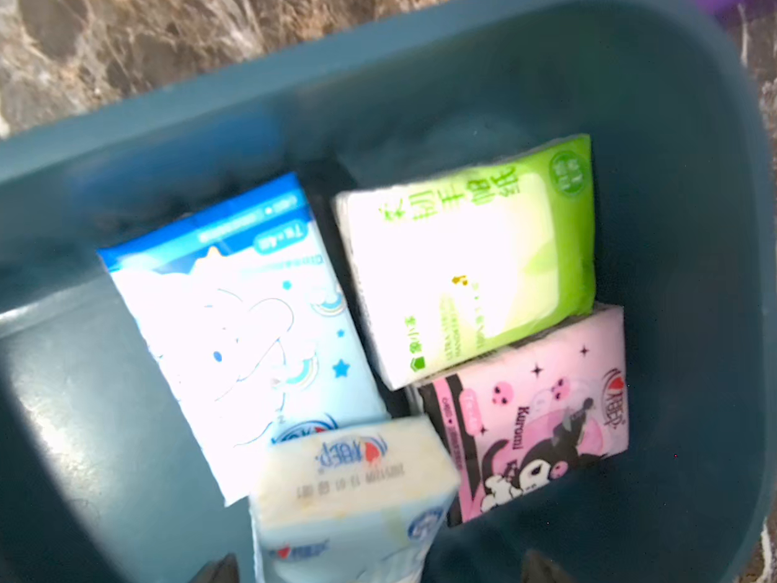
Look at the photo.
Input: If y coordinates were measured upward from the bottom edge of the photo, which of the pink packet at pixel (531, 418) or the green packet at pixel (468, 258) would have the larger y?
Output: The green packet.
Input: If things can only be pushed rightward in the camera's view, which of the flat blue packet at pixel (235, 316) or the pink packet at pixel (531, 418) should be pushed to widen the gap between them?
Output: The pink packet.
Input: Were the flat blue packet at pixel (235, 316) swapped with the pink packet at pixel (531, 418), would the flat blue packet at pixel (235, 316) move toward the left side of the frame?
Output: No.
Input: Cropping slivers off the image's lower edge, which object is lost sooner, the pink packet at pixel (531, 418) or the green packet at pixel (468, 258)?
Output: The pink packet.
